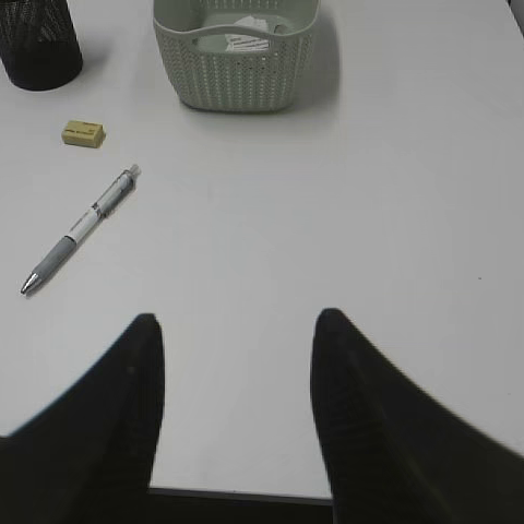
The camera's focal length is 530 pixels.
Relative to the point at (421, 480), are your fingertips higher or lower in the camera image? Higher
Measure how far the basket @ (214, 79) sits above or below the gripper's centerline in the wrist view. Up by 0.6 centimetres
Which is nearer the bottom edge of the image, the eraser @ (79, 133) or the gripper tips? The gripper tips
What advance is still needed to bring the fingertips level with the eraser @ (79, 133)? 39.6 centimetres
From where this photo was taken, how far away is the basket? 48.8 centimetres
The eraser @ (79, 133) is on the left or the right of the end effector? Left
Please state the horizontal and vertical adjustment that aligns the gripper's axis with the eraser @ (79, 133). Left by 14.0 centimetres; down by 4.1 centimetres
